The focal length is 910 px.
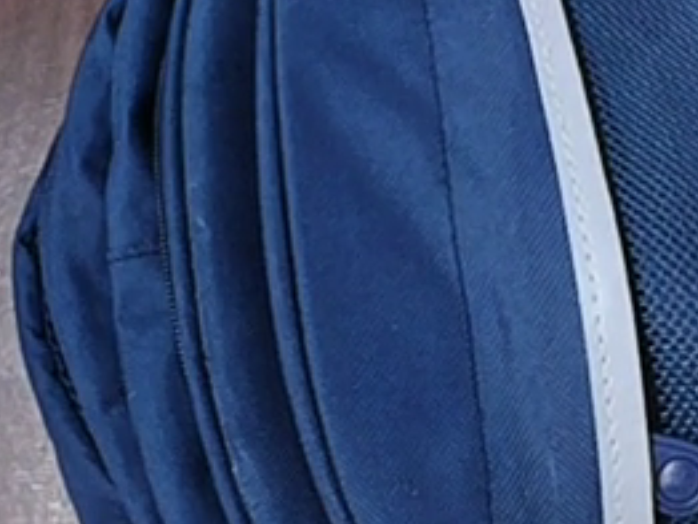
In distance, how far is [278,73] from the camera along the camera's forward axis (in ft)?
0.585

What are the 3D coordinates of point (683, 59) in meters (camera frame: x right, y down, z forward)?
(0.070, -0.042, 0.177)

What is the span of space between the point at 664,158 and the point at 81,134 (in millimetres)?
143

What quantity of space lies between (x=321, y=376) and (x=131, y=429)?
61mm

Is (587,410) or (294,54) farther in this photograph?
(294,54)

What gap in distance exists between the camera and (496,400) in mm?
161

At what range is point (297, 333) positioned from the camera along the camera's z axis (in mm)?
170

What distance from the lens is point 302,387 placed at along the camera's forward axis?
0.168 metres

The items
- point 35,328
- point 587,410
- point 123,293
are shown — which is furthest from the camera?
point 35,328

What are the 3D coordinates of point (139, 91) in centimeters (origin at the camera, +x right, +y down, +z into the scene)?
(-5.3, -4.3, 22.1)

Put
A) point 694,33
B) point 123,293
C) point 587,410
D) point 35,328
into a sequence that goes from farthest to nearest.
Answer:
point 35,328
point 123,293
point 694,33
point 587,410

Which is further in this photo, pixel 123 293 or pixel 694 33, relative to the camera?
pixel 123 293

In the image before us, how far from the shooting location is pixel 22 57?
1.117 feet

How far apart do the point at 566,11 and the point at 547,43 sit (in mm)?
14

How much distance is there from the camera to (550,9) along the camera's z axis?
0.587ft

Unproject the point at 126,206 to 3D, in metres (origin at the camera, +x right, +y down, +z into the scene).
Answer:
(-0.054, -0.013, 0.214)

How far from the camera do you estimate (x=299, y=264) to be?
0.170 meters

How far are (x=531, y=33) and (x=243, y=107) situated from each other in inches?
2.56

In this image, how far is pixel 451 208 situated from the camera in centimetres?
17.0

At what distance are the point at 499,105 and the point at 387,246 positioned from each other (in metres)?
0.036

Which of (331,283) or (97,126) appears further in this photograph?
(97,126)

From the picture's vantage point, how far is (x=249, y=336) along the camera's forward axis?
0.186 metres

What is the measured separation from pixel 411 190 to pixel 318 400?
43mm
